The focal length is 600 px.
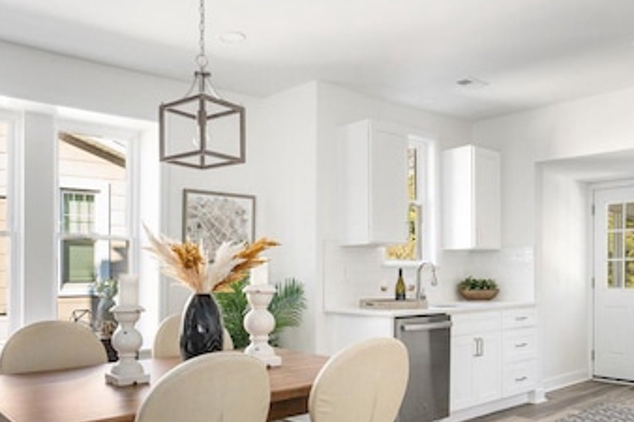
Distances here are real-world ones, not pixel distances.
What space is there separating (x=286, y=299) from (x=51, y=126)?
2.00 m

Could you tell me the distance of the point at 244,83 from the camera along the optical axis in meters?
4.65

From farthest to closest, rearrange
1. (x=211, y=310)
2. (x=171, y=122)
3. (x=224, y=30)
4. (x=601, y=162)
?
(x=601, y=162) > (x=171, y=122) > (x=224, y=30) > (x=211, y=310)

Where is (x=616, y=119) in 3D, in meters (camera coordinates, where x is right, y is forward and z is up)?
(2.36, 5.16, 0.70)

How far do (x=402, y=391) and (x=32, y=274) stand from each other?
263 cm

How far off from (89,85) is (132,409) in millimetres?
2823

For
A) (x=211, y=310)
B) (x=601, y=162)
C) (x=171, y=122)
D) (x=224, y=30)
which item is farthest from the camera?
(x=601, y=162)

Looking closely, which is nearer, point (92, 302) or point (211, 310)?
point (211, 310)

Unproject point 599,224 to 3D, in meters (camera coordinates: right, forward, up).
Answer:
(2.94, 6.66, -0.17)

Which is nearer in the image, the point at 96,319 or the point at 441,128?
the point at 96,319

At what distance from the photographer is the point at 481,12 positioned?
3.56 meters

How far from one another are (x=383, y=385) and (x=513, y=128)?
13.9ft

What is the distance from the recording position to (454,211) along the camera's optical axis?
18.2ft

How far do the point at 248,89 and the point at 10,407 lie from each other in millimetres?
3461

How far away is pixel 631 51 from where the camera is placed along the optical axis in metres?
4.27

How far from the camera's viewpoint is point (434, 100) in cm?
530

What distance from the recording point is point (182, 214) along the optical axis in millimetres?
4346

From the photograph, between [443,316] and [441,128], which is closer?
[443,316]

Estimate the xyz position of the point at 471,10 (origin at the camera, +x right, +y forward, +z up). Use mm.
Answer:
(826, 3531, 1074)

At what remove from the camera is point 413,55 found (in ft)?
13.8

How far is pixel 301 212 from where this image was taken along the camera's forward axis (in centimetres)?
463

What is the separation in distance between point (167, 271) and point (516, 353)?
12.4 feet

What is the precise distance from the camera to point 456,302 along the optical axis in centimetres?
566
